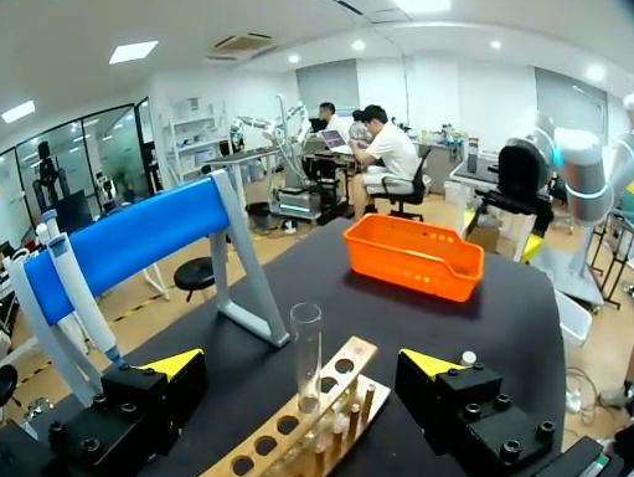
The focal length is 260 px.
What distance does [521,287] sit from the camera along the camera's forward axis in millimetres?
468

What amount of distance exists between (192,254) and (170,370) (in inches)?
104.31

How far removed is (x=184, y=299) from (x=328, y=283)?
5.270ft

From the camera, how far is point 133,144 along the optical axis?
4.368m

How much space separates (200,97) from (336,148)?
3.239 m

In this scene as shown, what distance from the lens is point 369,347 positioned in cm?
28.2

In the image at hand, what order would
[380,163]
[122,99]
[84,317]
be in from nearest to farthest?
[84,317] < [380,163] < [122,99]

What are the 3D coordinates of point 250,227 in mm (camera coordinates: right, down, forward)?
(-744, -122, 2879)

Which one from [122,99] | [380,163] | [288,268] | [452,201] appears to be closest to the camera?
[288,268]

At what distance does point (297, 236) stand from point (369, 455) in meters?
2.370

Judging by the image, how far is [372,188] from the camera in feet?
7.500

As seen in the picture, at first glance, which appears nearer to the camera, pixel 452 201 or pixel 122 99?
pixel 452 201

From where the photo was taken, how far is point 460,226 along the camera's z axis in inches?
68.61

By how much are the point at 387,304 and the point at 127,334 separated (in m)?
1.779

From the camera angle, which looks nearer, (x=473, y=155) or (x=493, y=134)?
(x=473, y=155)

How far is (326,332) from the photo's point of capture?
421 mm

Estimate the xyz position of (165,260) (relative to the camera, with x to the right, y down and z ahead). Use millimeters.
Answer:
(-1530, 202, 2354)

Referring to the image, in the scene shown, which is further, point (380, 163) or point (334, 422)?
point (380, 163)

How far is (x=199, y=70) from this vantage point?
3.898m

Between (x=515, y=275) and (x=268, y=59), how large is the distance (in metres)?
5.385

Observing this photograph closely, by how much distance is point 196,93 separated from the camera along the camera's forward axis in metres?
4.015

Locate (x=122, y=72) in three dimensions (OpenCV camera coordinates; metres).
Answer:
(-3.038, -2.783, 2.729)

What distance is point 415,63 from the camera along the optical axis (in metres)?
3.933
